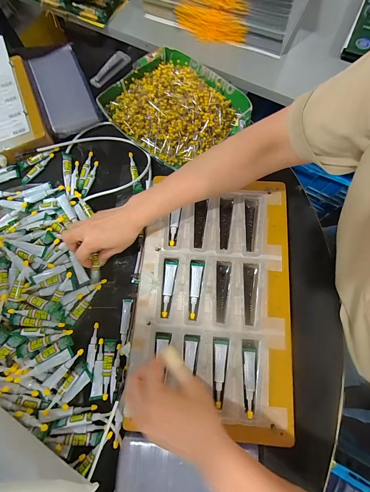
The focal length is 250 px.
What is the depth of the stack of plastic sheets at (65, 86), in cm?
51.9
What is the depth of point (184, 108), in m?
0.470
